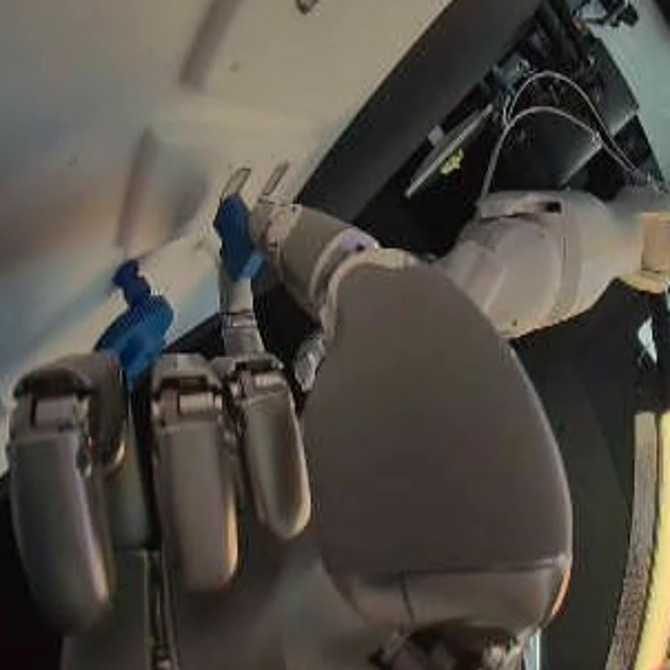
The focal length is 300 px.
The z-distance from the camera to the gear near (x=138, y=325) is 16 centimeters.
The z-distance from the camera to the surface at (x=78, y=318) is 12 centimeters.
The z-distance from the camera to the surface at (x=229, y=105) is 10 centimeters.
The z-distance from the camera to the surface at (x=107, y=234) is 10 centimeters.
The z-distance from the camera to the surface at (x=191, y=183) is 11 centimeters.
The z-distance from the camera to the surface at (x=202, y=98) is 9 centimeters.
